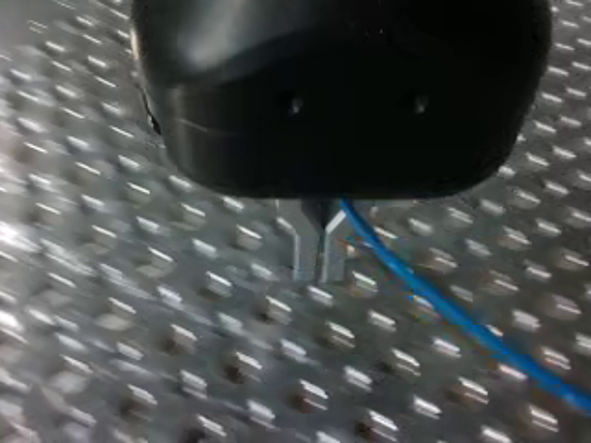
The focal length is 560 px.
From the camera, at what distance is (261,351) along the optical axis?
0.519ft

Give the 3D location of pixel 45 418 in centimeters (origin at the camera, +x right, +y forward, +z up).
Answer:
(-6.4, 14.0, -5.0)

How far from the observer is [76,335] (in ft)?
0.51

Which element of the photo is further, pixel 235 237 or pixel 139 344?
pixel 235 237

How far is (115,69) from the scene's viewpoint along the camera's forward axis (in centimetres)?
22.2

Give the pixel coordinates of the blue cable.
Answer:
(482, 336)

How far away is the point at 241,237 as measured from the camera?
0.18 metres

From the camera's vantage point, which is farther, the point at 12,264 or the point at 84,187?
the point at 84,187

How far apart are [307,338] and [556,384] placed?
2.86 inches

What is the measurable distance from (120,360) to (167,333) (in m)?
0.01

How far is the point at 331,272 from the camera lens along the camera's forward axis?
0.17 m

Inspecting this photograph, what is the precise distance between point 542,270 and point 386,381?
6.9 centimetres

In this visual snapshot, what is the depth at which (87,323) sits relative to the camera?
15.7 cm

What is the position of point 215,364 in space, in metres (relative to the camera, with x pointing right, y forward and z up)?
(-0.022, 0.154, -0.040)

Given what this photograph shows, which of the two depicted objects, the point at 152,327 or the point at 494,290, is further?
the point at 494,290

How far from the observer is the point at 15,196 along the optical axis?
0.590ft

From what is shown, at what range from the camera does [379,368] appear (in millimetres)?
159

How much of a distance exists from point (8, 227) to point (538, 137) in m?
0.20
